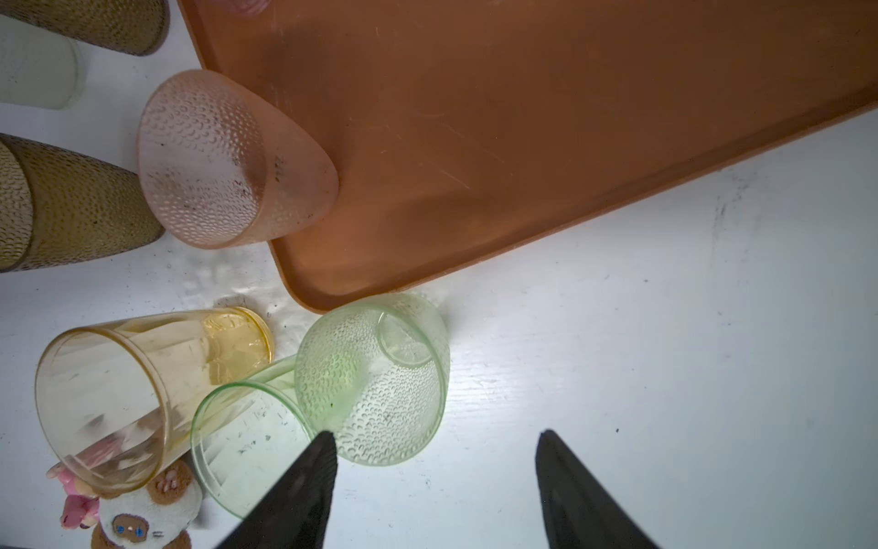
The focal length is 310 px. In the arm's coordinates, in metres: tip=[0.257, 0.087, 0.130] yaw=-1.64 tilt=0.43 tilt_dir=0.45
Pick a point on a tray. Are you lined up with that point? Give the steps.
Tray: pixel (495, 119)
Going straight down, the gripper lands at: (473, 332)
Offset right in the image ≈ 0.013 m
Offset up in the image ≈ 0.126 m
Image right, in the arm's axes = (cos(yaw), sin(yaw)) = (cos(-1.64), sin(-1.64)) = (-0.069, -0.998)
Image up, in the arm's axes = (-sin(yaw), cos(yaw)) = (0.998, -0.069)
Move = offset right × image right + offset up × image up = 0.013 × (-0.069, -0.998) + 0.126 × (0.998, -0.069) = (0.125, -0.022) m
Target = tip + move = (0.257, 0.087) + (0.125, -0.022) = (0.382, 0.065) m
Length of the move = √(0.125² + (-0.022)²) = 0.127 m
Lined up (within 0.02 m)? 0.127 ≥ 0.02, so no
